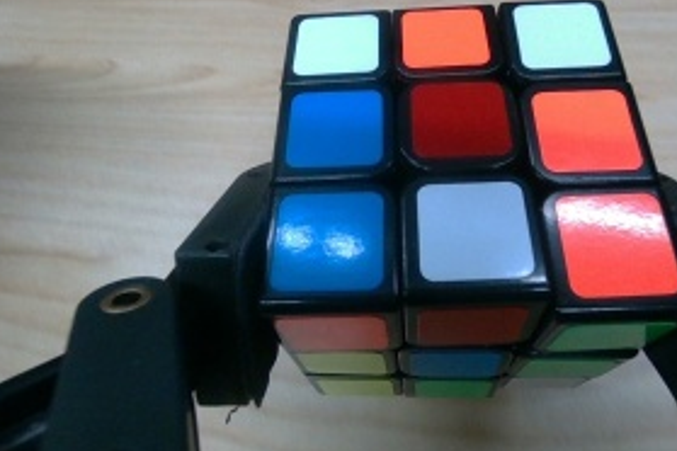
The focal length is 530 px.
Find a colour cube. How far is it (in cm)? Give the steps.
Position in the image: (474, 272)
Opposite edges: (272, 212), (658, 191)
Span in the image = √((658 - 272)² + (212 - 191)²) = 387 px
Actual span ≈ 5.0 cm
Distance = focal length × actual span / span in the image = 530 × 5.0 / 387 = 6.8 cm
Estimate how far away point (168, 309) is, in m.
0.06
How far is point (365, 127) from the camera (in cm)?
7.3
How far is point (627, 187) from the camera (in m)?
0.07
